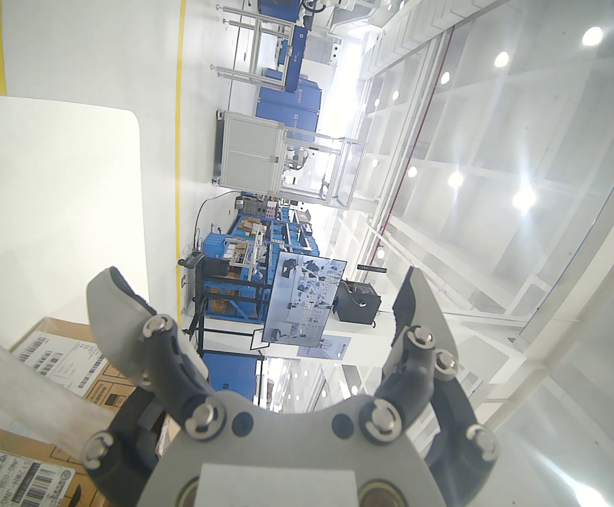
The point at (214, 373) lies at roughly 3.44 m from the camera.
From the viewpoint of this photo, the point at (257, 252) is 3.33 m away.
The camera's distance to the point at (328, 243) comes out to 7.81 m.
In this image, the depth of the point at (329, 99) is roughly 7.60 m.
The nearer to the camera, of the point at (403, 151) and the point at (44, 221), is the point at (44, 221).
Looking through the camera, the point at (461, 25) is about 4.45 m away.
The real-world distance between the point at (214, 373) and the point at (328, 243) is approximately 5.31 m.
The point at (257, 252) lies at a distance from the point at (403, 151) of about 4.90 m.
